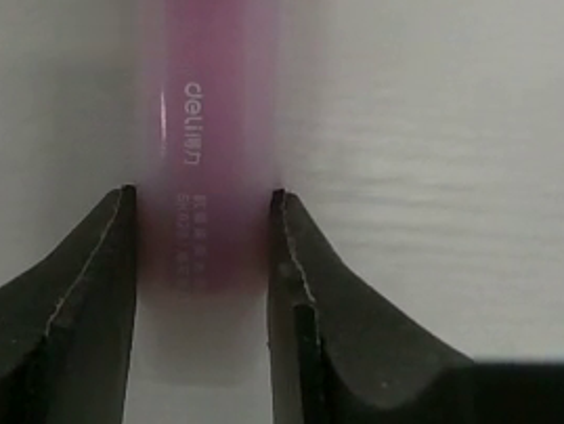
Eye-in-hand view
Quick one: depth of the point at 45,248 in inches? -> That's 6.0 inches.
What depth would a depth sensor at the camera report for the point at 80,351 in inches? -> 3.4 inches or so.
Please compute the straight-line distance between the point at 45,248 and the point at 267,26. [inches] -> Straight line: 2.3 inches.
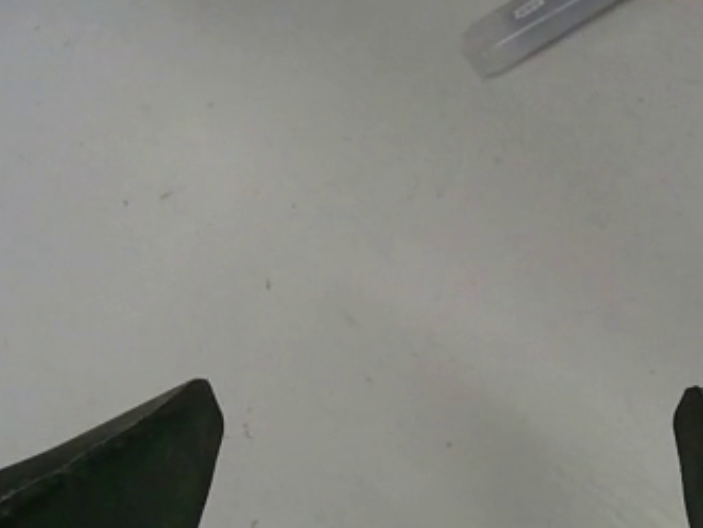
Quick one: depth of the point at 335,26 in inches? -> That's 14.7 inches.
What depth would a depth sensor at the camera report for the point at 473,67 in inches? -> 13.3 inches or so.
Please compute the straight-line distance between the point at 473,67 and the point at 529,99. [inches] -> Straight line: 1.1 inches.
